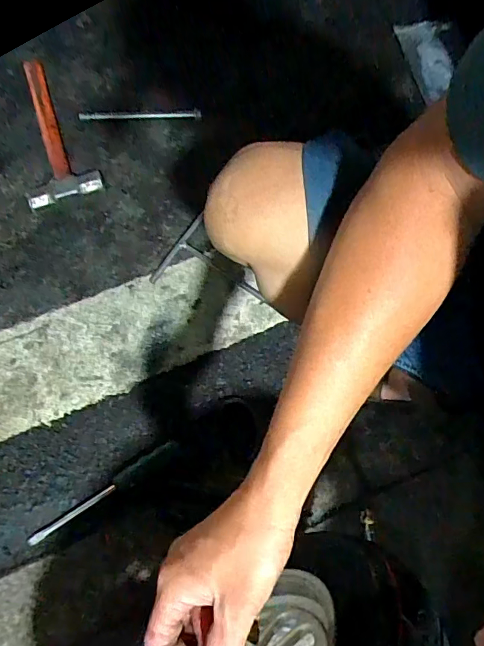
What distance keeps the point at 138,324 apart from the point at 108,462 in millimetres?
197

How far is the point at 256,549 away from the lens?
0.940ft

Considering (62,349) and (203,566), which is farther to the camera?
(62,349)

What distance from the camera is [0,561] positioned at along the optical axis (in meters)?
0.58

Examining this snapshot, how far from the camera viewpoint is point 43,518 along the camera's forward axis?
59.8 cm

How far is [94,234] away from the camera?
723 millimetres

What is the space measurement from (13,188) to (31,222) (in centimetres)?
7.5

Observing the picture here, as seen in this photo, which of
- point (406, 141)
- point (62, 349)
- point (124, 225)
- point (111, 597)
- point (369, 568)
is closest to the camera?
point (406, 141)

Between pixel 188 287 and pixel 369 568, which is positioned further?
pixel 188 287

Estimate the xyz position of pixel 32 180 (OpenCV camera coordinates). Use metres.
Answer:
(-0.340, -0.231, 0.742)

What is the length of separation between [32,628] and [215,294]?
487 millimetres

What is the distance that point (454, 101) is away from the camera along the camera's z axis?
0.827 feet

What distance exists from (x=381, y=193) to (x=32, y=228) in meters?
0.61

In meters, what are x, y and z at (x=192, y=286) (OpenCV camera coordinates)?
(-0.075, -0.055, 0.696)

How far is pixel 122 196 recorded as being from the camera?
2.441 feet

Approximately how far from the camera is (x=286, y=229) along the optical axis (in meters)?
0.34

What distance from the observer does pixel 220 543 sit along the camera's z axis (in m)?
0.29

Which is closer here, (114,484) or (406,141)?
(406,141)

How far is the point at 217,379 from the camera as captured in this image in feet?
2.17

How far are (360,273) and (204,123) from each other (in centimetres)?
61.5

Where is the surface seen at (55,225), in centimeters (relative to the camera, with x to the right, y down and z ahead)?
(-29.5, -15.3, 72.0)

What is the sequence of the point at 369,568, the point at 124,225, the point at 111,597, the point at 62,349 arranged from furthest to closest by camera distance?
the point at 124,225 → the point at 62,349 → the point at 111,597 → the point at 369,568

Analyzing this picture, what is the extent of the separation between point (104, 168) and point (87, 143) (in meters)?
0.06
